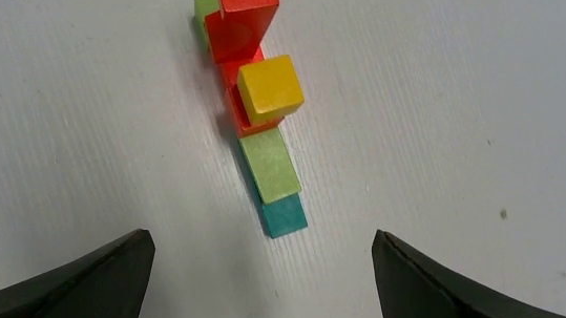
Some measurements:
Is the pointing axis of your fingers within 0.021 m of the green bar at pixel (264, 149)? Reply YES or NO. NO.
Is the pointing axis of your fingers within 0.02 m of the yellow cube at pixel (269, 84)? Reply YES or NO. YES.
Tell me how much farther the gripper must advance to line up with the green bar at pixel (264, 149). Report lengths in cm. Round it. 9 cm in the pointing direction.
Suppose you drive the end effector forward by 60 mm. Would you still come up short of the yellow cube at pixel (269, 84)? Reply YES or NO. YES.
